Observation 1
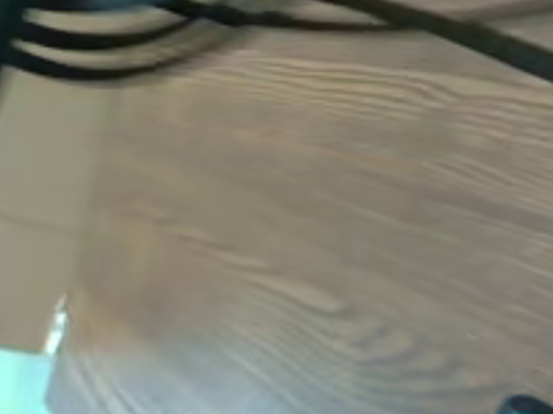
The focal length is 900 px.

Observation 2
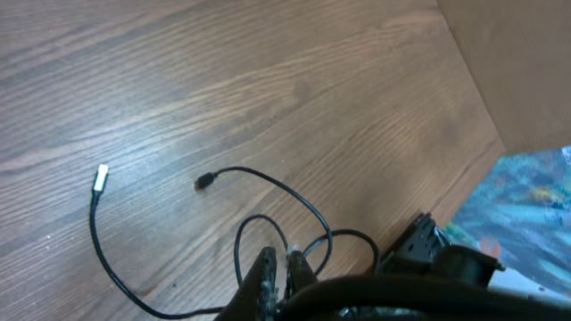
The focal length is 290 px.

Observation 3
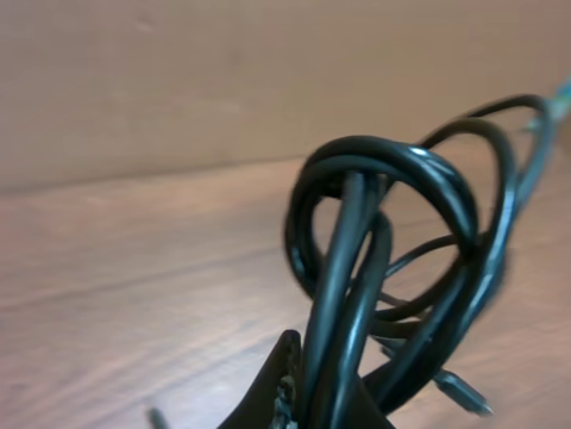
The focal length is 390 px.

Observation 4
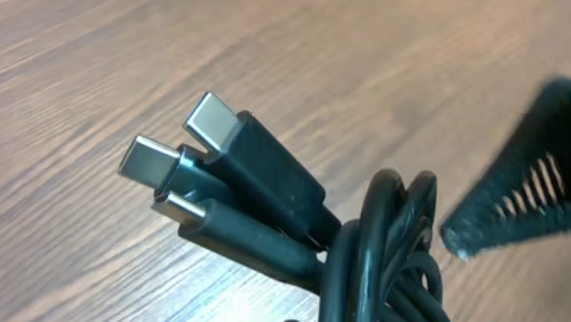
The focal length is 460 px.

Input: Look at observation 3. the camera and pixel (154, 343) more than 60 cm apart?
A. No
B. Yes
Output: A.
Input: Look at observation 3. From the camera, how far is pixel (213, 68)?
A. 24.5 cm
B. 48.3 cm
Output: B.
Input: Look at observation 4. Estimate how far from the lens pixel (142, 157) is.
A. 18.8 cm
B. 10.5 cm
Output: B.
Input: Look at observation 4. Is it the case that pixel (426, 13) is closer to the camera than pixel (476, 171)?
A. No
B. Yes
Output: A.
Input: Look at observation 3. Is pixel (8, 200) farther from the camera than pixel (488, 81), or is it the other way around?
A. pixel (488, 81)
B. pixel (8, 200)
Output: A.
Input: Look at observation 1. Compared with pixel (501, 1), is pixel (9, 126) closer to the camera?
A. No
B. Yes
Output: A.
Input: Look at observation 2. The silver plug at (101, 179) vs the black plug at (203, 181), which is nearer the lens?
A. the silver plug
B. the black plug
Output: A.
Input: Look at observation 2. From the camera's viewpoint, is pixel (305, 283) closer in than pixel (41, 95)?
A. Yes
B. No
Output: A.
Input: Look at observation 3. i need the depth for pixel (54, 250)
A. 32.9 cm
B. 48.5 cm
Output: B.
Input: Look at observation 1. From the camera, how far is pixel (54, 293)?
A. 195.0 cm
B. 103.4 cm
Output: B.
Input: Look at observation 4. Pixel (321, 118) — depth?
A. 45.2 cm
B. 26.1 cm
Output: A.
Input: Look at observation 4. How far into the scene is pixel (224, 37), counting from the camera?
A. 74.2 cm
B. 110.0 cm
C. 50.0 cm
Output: C.
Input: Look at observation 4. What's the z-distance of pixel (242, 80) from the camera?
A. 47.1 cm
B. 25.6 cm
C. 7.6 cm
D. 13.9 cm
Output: A.
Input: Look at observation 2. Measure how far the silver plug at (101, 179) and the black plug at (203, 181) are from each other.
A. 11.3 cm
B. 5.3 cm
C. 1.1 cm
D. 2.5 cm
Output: A.
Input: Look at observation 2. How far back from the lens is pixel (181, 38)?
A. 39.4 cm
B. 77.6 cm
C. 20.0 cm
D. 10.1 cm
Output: A.
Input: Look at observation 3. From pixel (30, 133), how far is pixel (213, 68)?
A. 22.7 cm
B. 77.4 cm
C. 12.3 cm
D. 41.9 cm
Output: A.
